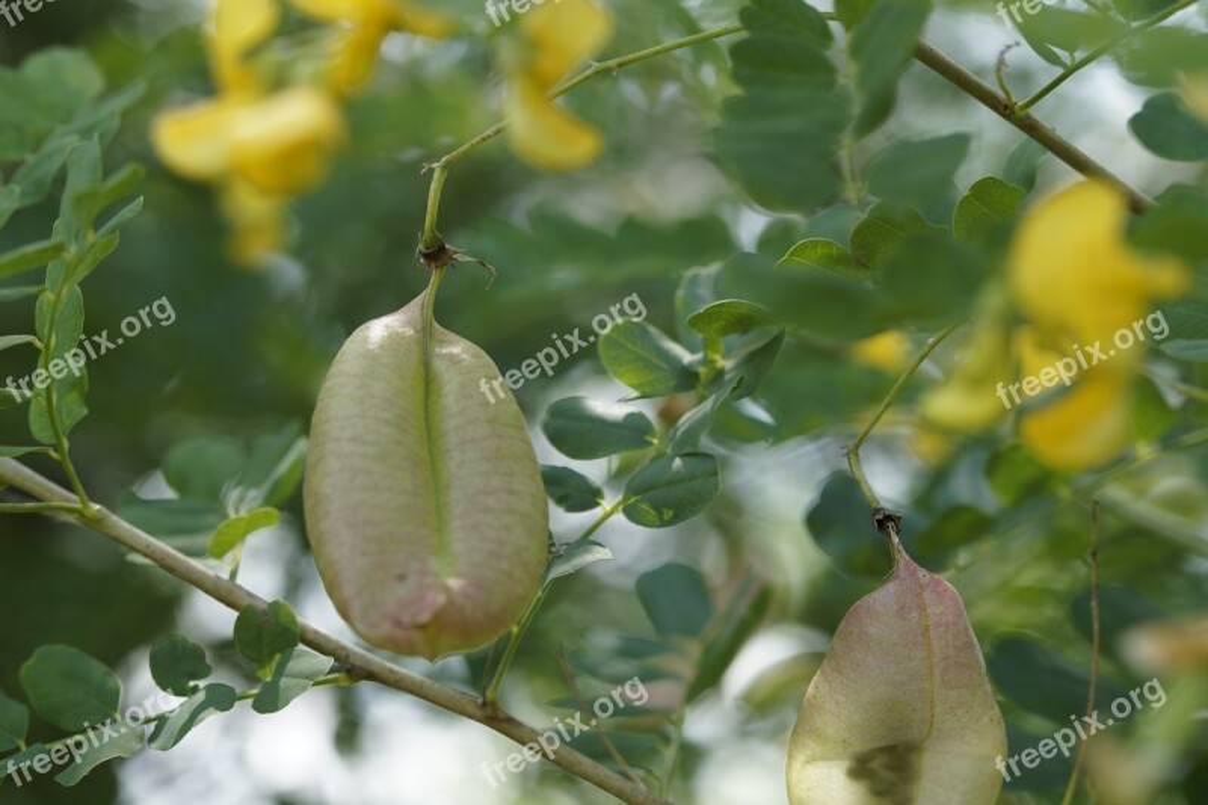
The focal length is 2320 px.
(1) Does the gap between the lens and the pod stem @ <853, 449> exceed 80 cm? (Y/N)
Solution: N
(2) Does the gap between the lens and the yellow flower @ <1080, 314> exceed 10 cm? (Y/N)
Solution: Y
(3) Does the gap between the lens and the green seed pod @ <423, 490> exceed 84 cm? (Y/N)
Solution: N
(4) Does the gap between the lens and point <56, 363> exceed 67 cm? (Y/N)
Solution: N
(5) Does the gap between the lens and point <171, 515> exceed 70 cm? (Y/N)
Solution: N
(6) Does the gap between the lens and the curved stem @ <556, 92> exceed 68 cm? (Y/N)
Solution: N
